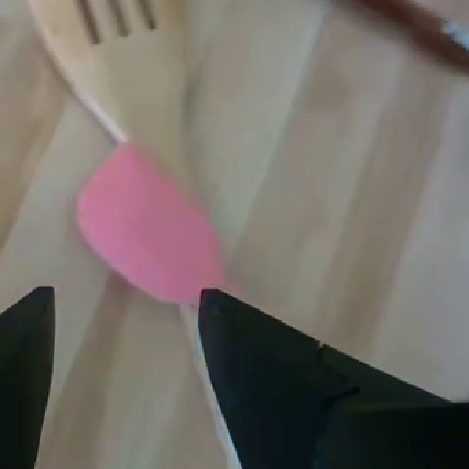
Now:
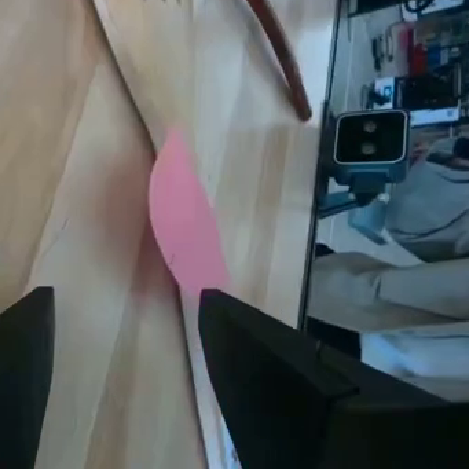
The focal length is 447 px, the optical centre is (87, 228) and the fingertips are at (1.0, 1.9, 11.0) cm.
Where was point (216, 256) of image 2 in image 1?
[208, 255]
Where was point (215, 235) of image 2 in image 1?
[208, 237]
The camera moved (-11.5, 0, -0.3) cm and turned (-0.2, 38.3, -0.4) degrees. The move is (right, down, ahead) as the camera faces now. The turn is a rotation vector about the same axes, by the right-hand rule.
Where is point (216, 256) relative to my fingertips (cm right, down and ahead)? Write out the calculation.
Match in image 1: (208, 255)
Lens distortion: small
Corrected for the turn = (208, 255) rotated by (0.2, -38.3, 0.4) degrees = (-104, 254)
Disparity in x = -104 − 216 = -320 px
Pixels from centre = -104 − 87 = -191 px
Depth = (focal length × move right − pixels from centre × move ahead) / disparity = (447 × (-11.5) − (-191) × (-0.3)) / (-320) = (-5140.5 − 57.3) / (-320) = -5197.8 / (-320) = 16.2 cm
Right of the camera = (x − centre x) × depth / focal length = (216 − 87) × 16.2 / 447 = 4.7 cm
Down from the camera = (y − centre y) × depth / focal length = (256 − 228) × 16.2 / 447 = 1.0 cm
From the fingertips = (right, down, depth) − fingertips = (4.7, 1.0, 16.2) − (1.0, 1.9, 11.0) = (3.7, -0.9, 5.2) cm
If I closed now, would that point be between the fingertips? no
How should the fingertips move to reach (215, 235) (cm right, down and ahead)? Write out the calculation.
Match in image 1: (208, 237)
Lens distortion: small
Corrected for the turn = (208, 237) rotated by (0.2, -38.3, 0.4) degrees = (-104, 236)
Disparity in x = -104 − 215 = -319 px
Pixels from centre = -104 − 87 = -191 px
Depth = (focal length × move right − pixels from centre × move ahead) / disparity = (447 × (-11.5) − (-191) × (-0.3)) / (-319) = (-5140.5 − 57.3) / (-319) = -5197.8 / (-319) = 16.3 cm
Right of the camera = (x − centre x) × depth / focal length = (215 − 87) × 16.3 / 447 = 4.7 cm
Down from the camera = (y − centre y) × depth / focal length = (235 − 228) × 16.3 / 447 = 0.3 cm
From the fingertips = (right, down, depth) − fingertips = (4.7, 0.3, 16.3) − (1.0, 1.9, 11.0) = (3.7, -1.6, 5.3) cm
If I closed now, would that point be between the fingertips? no
